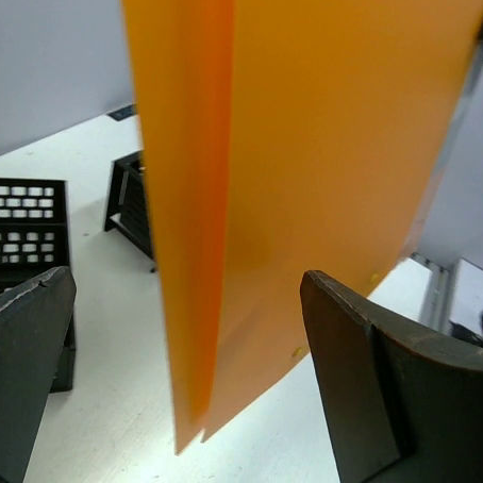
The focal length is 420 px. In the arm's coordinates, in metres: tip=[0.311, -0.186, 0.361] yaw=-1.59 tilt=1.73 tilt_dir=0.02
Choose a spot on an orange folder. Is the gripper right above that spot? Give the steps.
Orange folder: at (297, 95)
Spot straight below the gripper: (185, 278)
Offset right in the image ≈ 0.017 m
Offset up in the image ≈ 0.013 m
Image right, in the arm's axes = (cos(yaw), sin(yaw)) = (cos(-1.59), sin(-1.59)) = (-0.019, -1.000)
Image up, in the arm's axes = (-sin(yaw), cos(yaw)) = (1.000, -0.019)
Move = offset right × image right + offset up × image up = 0.017 × (-0.019, -1.000) + 0.013 × (1.000, -0.019) = (0.013, -0.017) m
Goal = tip + move = (0.311, -0.186) + (0.013, -0.017) = (0.324, -0.203) m
Distance to move = √(0.013² + (-0.017)²) = 0.021 m
Lined up (within 0.02 m)? 0.021 ≥ 0.02, so no
